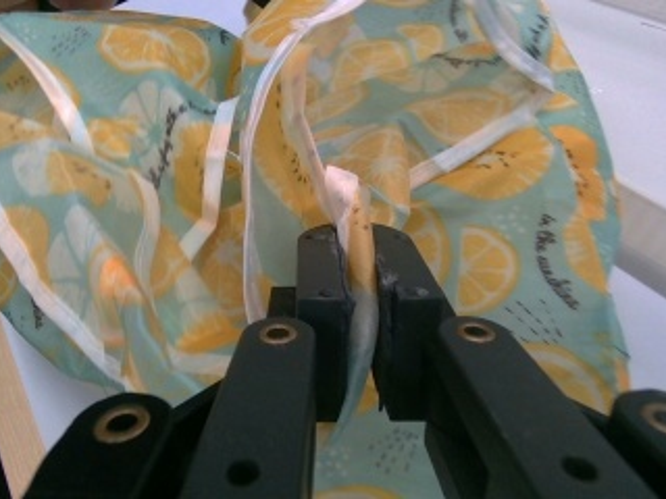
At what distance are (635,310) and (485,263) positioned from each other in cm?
12.6

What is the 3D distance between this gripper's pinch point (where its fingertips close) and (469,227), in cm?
5.3

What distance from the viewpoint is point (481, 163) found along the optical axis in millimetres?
159

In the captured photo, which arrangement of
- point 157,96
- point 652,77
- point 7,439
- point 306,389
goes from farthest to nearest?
point 652,77
point 7,439
point 157,96
point 306,389

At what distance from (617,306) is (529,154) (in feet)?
0.365

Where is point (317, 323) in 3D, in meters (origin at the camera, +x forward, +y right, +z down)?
(0.080, -0.003, 0.013)

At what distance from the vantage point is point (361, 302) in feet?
0.295

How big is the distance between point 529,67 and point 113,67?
15.9 cm

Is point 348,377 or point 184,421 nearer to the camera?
point 184,421

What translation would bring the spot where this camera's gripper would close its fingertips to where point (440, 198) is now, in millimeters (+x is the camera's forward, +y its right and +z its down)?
(43, 30, -24)

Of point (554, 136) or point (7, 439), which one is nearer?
point (554, 136)

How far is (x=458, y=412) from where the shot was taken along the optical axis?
64 millimetres

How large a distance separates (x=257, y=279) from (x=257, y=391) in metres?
0.074

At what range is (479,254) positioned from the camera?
142 mm

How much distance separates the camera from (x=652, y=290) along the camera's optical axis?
0.725ft

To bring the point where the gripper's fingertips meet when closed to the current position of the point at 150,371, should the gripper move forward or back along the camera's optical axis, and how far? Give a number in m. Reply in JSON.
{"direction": "forward", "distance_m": 0.026}

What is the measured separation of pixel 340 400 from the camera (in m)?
0.082

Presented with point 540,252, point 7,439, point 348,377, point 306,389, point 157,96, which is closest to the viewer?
point 306,389

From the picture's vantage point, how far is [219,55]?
0.666 ft

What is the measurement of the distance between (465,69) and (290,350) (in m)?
0.134

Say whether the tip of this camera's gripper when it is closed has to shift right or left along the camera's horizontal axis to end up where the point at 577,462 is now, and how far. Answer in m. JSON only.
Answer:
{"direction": "right", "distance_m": 0.020}

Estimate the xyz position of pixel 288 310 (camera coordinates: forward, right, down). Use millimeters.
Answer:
(90, -9, 12)

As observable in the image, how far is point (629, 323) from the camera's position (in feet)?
0.700

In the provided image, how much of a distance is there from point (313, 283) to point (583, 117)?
134 mm

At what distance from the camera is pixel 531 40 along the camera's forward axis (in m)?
0.161

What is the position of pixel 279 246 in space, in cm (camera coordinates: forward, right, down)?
(13.5, -1.6, -0.1)
